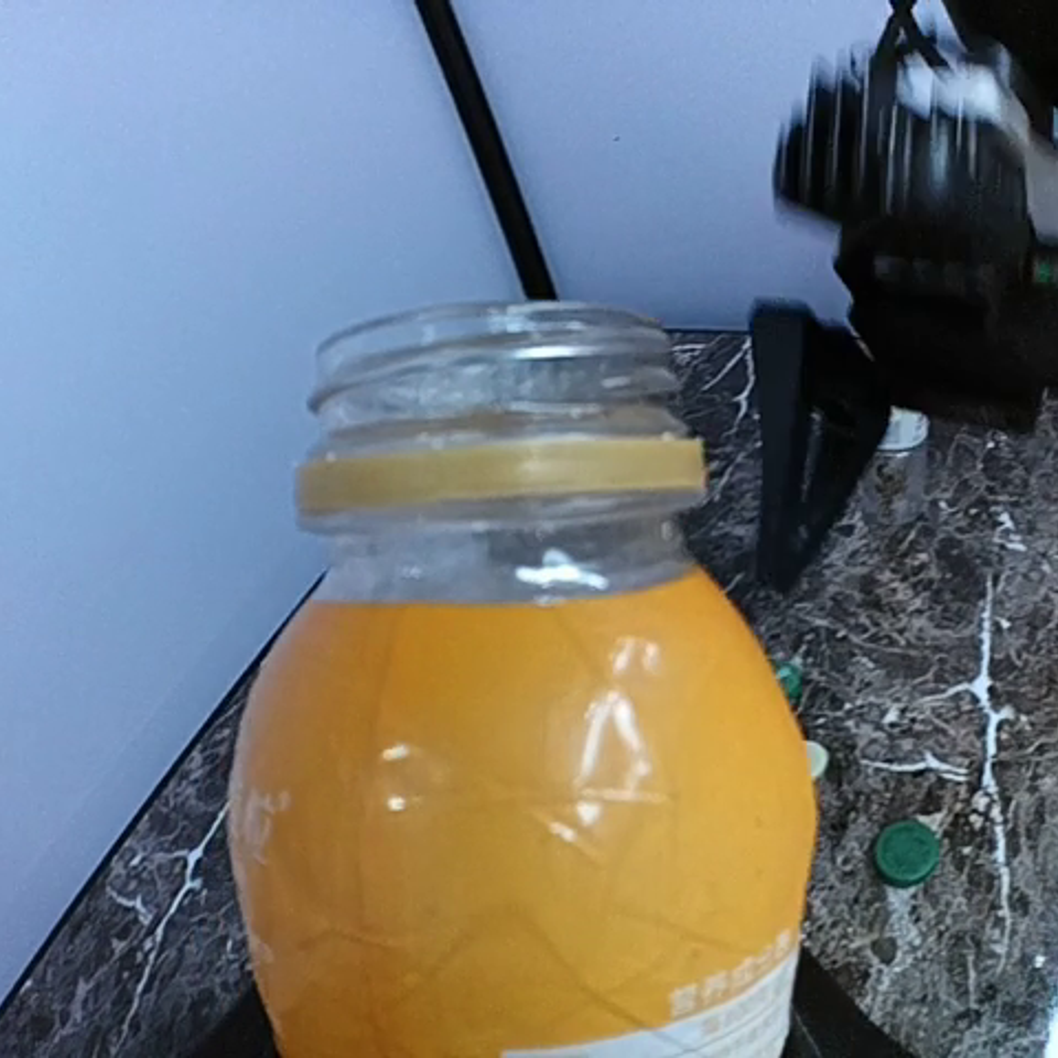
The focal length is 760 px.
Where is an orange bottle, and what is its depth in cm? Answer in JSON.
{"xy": [525, 810], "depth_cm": 5.5}
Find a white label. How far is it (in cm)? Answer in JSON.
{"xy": [746, 1026], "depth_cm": 5.7}
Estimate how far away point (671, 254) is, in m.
0.889
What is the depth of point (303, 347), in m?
0.718
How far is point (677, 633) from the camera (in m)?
0.065
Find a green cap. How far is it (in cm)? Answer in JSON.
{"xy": [907, 847], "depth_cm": 37.7}
